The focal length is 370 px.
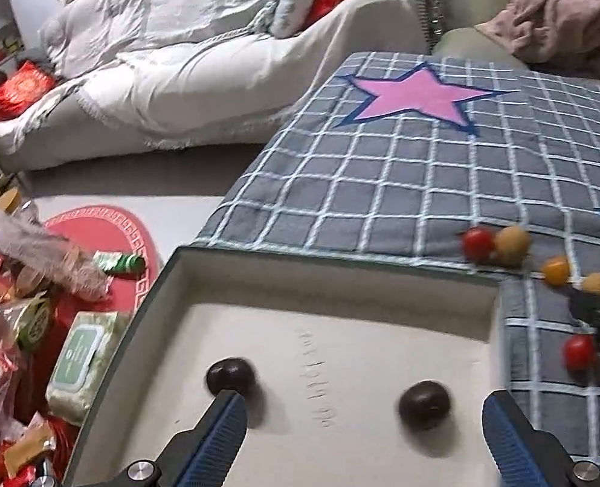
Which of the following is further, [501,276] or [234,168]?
[234,168]

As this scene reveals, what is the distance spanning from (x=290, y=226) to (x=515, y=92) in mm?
379

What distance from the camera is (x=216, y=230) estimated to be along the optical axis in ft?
1.00

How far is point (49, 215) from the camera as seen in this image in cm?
165.2

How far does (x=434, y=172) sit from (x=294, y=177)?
0.12m

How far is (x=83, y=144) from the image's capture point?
4.941ft

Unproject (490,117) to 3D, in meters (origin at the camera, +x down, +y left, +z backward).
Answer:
(-0.156, -0.214, -0.379)

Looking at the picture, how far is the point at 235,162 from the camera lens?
1393 millimetres

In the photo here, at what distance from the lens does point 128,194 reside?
147.9 centimetres

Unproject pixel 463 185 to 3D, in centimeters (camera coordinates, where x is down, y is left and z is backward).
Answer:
(-5.3, -13.8, -29.7)

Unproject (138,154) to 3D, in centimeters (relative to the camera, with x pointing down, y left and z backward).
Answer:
(-44.5, 79.7, -167.1)

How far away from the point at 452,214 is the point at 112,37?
2.21 metres

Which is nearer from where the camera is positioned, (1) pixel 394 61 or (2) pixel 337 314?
(2) pixel 337 314

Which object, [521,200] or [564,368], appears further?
[521,200]

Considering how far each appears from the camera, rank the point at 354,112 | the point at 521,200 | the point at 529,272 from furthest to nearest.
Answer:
the point at 354,112
the point at 521,200
the point at 529,272

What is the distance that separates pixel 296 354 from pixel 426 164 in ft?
0.71

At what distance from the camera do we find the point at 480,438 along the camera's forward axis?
0.502 ft

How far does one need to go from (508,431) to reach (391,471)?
97 mm

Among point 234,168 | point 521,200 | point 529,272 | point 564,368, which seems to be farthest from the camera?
point 234,168

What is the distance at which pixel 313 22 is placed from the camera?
1018mm

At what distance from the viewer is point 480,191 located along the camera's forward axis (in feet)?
0.94

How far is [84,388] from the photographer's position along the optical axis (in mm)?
382

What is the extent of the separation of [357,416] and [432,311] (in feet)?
0.25
